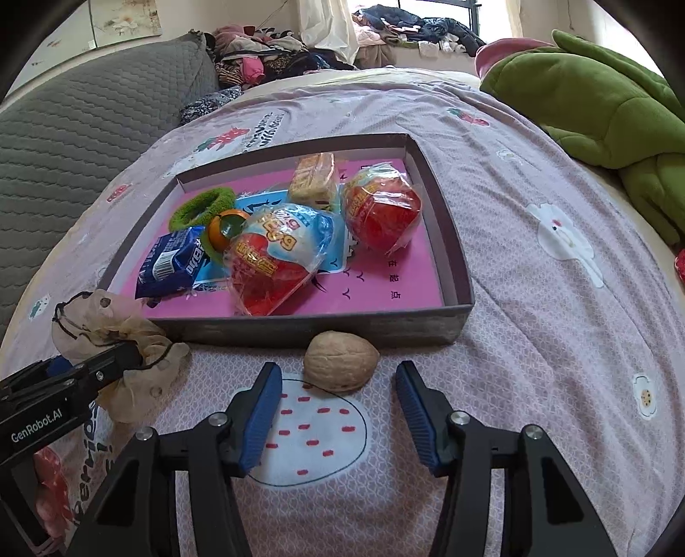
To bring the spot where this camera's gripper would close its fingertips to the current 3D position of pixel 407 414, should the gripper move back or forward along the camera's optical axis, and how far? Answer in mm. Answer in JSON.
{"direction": "back", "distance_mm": 32}

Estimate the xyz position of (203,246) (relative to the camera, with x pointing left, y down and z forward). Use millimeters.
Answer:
(99, -39, 170)

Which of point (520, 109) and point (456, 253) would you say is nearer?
point (456, 253)

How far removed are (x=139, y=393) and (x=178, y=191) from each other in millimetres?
276

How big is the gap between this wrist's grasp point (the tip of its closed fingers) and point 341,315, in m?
0.032

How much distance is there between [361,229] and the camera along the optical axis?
5.92 inches

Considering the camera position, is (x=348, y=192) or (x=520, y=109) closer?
(x=348, y=192)

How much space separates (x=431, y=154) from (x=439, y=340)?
0.770 ft

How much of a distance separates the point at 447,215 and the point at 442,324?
0.248 feet

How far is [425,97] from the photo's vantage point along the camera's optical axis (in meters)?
0.392

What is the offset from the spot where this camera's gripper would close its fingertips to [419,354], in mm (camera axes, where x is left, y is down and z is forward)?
(-40, -8, 1)

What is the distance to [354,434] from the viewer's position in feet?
0.356

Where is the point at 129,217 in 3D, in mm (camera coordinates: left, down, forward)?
(322, -127, 292)

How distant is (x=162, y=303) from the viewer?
0.180 meters

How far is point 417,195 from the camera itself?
131 mm

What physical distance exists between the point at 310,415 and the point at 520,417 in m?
0.105

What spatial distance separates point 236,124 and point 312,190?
440 millimetres

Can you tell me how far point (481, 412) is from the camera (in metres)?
0.106

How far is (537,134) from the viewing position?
259mm

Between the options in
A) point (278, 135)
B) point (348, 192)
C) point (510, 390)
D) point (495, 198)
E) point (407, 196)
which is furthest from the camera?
point (278, 135)

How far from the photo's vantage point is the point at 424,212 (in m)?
0.187

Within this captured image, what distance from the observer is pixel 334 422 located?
11.3 cm

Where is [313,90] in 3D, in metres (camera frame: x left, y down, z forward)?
(0.072, -0.566, 0.543)

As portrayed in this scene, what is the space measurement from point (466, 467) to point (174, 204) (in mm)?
371

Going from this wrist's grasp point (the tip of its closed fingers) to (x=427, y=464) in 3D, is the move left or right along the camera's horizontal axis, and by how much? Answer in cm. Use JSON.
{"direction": "right", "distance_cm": 2.6}

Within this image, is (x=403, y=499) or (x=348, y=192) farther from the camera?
(x=348, y=192)

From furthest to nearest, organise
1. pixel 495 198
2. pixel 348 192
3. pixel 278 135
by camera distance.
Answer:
pixel 278 135 > pixel 495 198 > pixel 348 192
